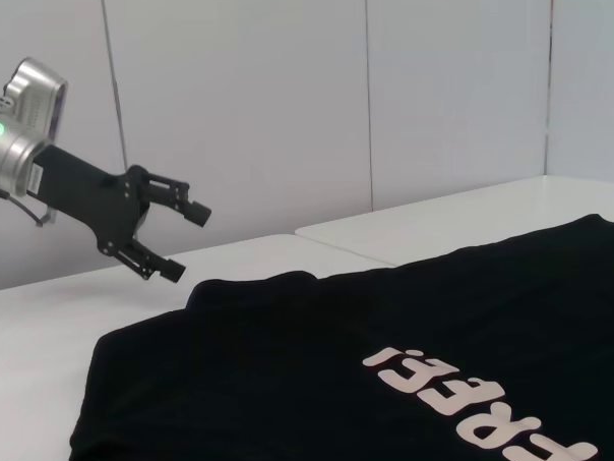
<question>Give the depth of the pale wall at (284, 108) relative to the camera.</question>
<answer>0.92 m</answer>
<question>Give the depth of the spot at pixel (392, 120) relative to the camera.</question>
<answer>1.01 m</answer>
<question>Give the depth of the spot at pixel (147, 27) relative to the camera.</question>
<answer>0.81 m</answer>
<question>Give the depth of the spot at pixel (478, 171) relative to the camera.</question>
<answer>1.12 m</answer>
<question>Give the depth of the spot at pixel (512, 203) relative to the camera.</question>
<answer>0.99 m</answer>
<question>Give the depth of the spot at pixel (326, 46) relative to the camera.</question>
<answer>0.93 m</answer>
